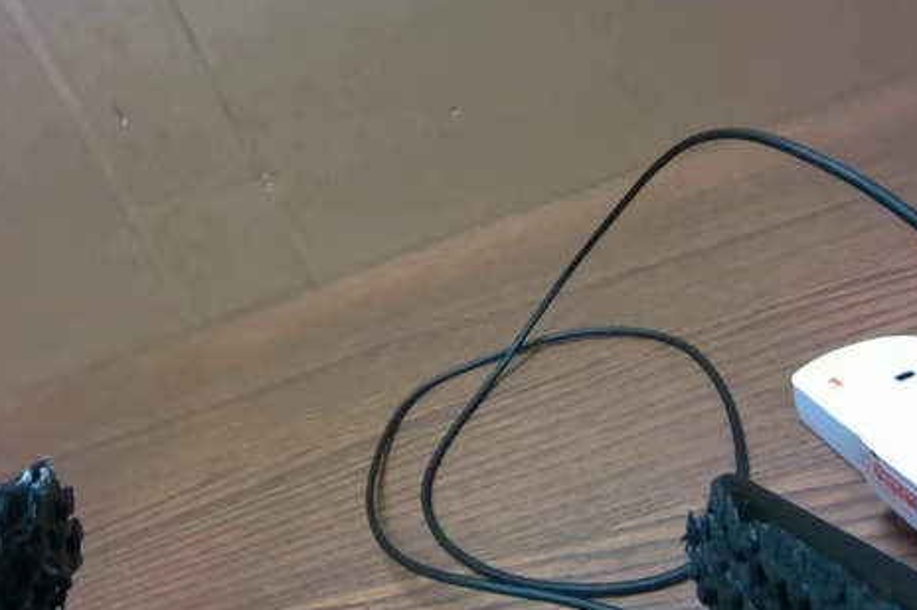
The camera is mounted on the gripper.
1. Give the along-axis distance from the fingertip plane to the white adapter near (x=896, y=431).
Something like 4.3 in.
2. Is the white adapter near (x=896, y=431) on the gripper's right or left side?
right
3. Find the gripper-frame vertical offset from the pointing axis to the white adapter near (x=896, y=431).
The gripper should go 2.9 in down.
